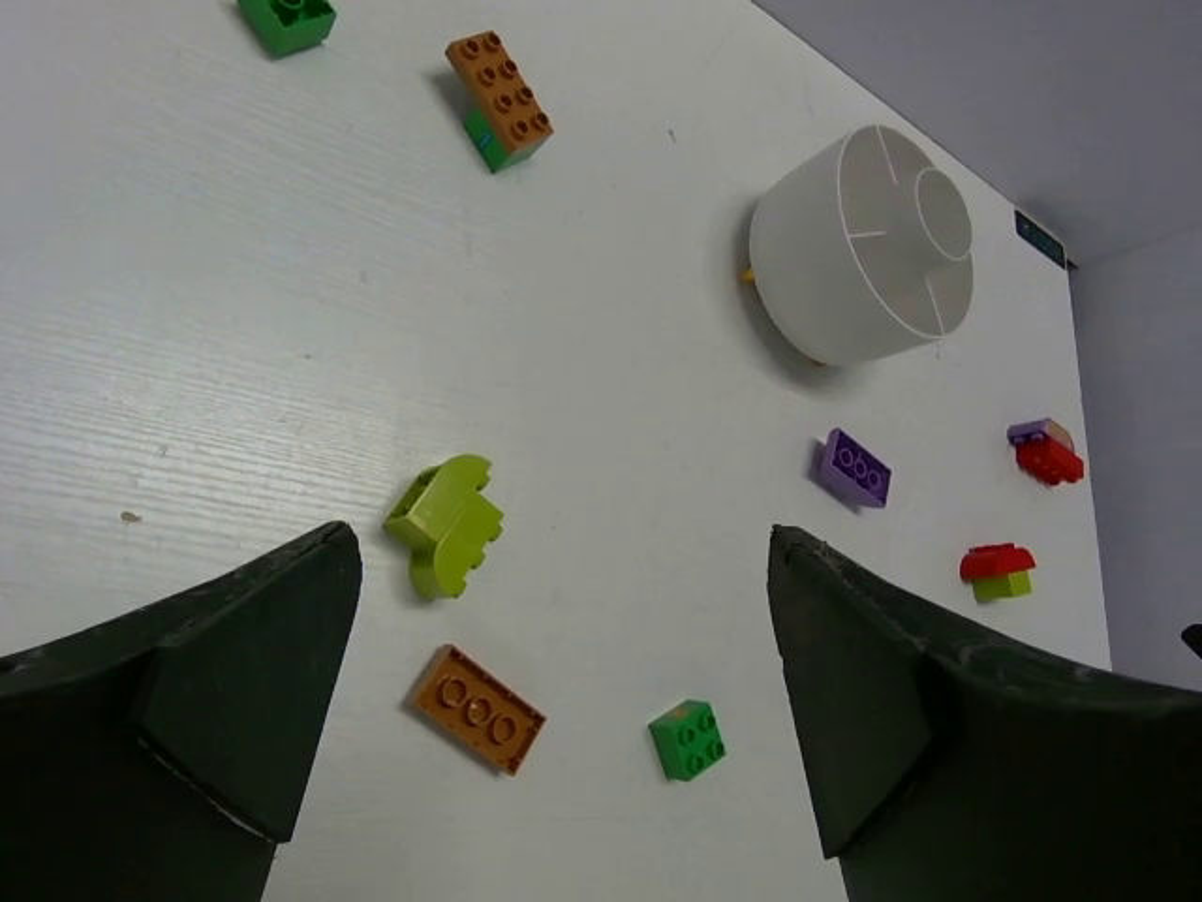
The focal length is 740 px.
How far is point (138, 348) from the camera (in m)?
0.304
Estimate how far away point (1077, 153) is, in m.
0.724
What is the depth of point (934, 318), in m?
0.484
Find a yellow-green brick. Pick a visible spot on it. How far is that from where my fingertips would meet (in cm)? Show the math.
Where the fingertips would meet: at (560, 541), depth ~ 14.9 cm
Yellow-green brick: at (444, 525), depth ~ 33.1 cm
Forward = object depth - fingertip depth = 33.1 - 14.9 = 18.2 cm
Right of the fingertips ~ -5.9 cm
Down from the fingertips ~ 1.3 cm
Straight-line distance = sqrt(forward**2 + right**2 + down**2) = sqrt(18.2**2 + (-5.9)**2 + 1.3**2) = 19.2 cm
